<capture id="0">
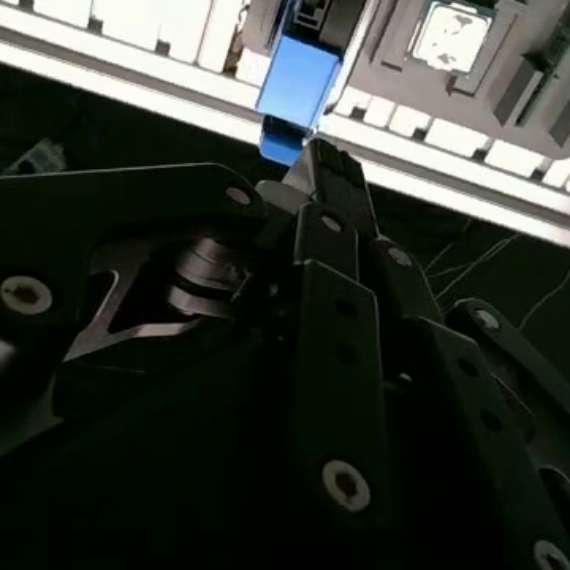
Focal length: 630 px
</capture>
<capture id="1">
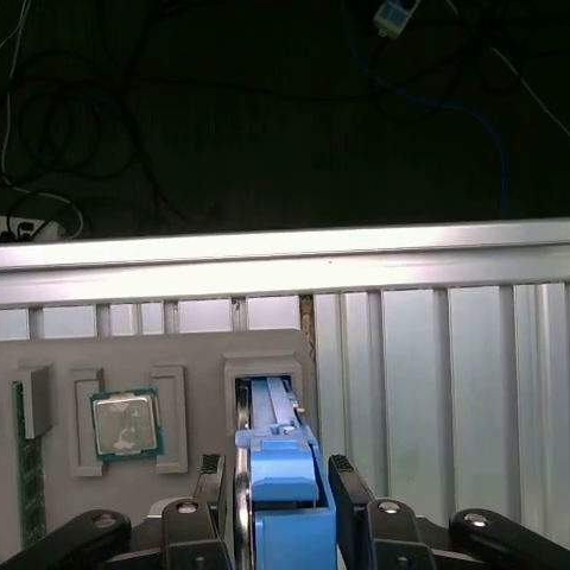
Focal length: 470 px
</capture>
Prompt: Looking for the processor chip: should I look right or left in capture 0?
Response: right

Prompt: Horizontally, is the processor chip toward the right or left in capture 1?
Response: left

